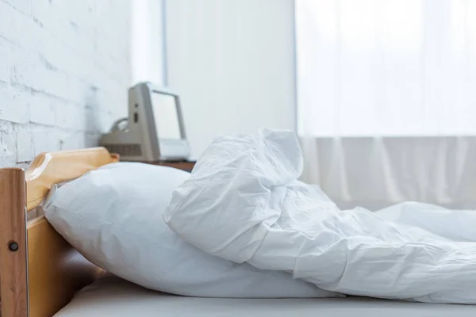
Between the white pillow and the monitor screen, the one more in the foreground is the white pillow.
